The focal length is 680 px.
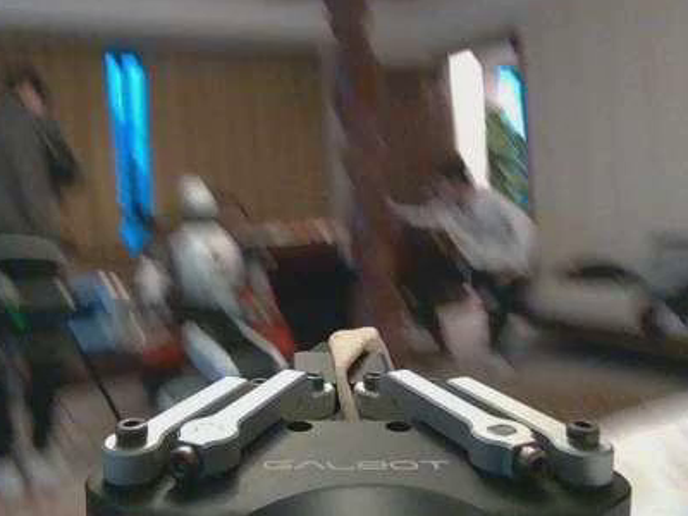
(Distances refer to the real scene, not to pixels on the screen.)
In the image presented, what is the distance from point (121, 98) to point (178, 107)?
1.440 ft

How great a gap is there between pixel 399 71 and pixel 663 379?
2977 mm

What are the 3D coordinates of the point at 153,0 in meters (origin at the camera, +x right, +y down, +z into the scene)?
(-1.267, -1.716, 4.299)

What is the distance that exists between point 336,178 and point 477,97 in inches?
53.63

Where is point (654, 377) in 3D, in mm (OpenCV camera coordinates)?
(1532, 587, 3475)

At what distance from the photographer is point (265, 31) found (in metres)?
4.741

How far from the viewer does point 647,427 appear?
1075mm

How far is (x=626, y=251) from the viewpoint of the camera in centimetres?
419.9

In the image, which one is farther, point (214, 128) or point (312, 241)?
point (214, 128)

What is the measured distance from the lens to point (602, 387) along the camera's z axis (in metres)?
3.375

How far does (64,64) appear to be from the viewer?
4591 millimetres

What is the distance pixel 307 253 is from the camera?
3.549m

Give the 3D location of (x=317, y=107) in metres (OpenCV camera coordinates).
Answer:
(-0.233, -1.301, 5.735)

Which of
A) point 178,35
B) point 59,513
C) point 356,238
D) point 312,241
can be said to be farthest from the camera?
point 178,35

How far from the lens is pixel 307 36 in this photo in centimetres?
498.7

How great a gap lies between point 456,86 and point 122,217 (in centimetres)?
284.4

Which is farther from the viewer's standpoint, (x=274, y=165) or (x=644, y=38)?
(x=274, y=165)

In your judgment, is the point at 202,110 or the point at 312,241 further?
the point at 202,110

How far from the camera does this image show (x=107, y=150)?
15.708ft

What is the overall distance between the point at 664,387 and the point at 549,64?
7.431 feet

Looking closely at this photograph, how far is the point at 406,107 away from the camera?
5299 mm

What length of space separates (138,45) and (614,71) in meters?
3.232

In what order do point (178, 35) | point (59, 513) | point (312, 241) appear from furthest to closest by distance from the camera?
point (178, 35) → point (312, 241) → point (59, 513)
